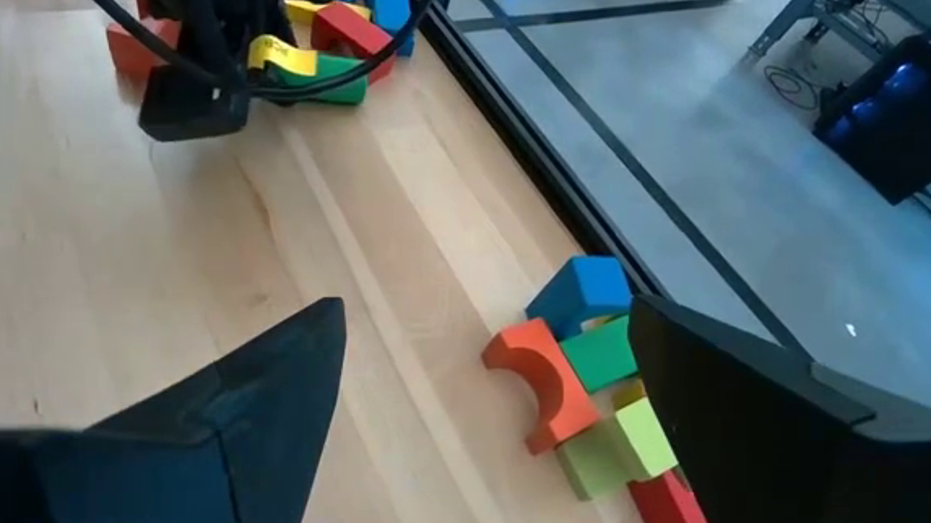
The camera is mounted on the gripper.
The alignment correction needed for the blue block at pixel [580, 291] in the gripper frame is 0.066m right and 0.067m down.
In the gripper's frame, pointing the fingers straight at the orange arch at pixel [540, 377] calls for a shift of 0.048m right and 0.117m down.
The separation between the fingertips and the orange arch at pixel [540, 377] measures 0.191m.
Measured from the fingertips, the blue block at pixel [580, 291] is 0.175m away.
